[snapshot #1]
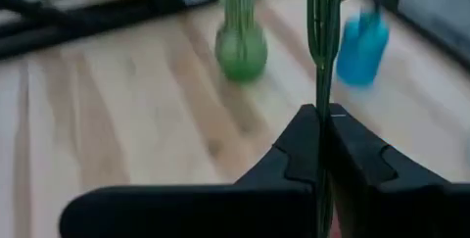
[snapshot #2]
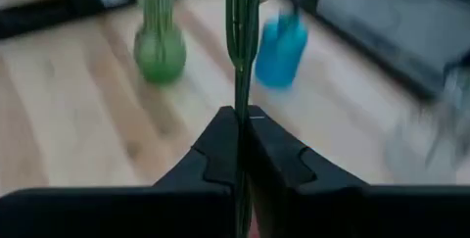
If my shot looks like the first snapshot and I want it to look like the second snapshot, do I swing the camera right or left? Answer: right
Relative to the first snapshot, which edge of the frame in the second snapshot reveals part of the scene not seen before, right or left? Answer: right
